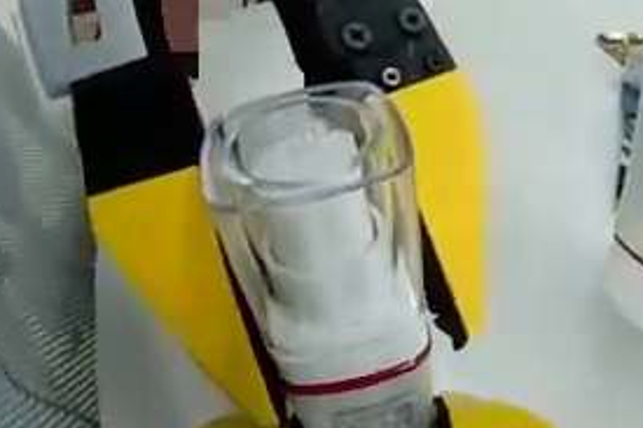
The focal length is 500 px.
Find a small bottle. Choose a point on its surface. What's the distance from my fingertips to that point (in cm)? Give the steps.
Where the fingertips would meet: pixel (412, 389), depth ≈ 12.8 cm
Small bottle: pixel (309, 171), depth ≈ 6.8 cm
Forward = object depth − fingertip depth = 6.8 − 12.8 = -6.0 cm
Right of the fingertips ≈ -2.0 cm
Down from the fingertips ≈ -5.7 cm
Distance = √(forward² + right² + down²) = √((-6.0)² + (-2.0)² + (-5.7)²) = 8.5 cm
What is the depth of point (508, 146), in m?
0.277
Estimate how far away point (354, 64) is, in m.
0.087
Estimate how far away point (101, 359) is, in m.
0.187
